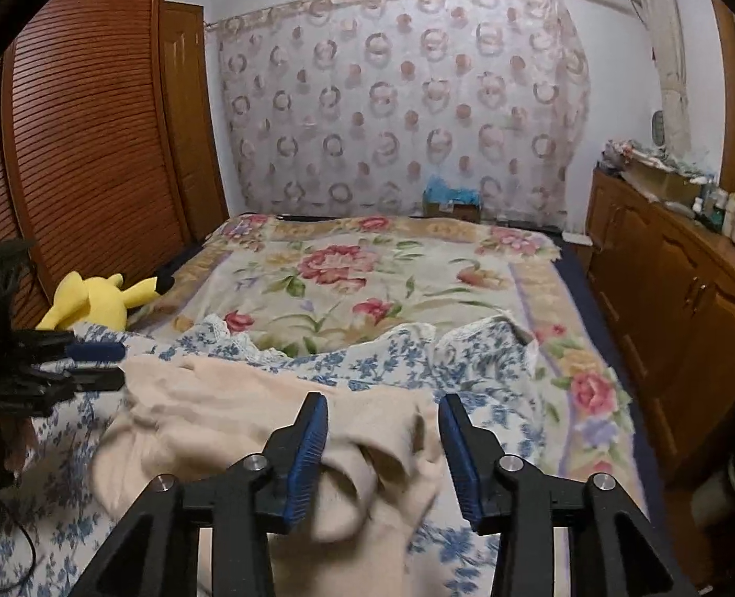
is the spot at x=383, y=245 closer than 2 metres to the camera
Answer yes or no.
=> yes
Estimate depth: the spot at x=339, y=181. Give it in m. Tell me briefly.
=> Looks like 1.886 metres.
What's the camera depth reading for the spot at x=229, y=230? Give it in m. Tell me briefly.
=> 1.298 metres.
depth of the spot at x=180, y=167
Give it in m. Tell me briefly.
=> Close to 1.105 metres.
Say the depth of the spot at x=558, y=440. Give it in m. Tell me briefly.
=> Its depth is about 0.440 metres.
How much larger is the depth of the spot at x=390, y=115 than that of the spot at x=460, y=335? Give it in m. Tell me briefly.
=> 0.940 metres.
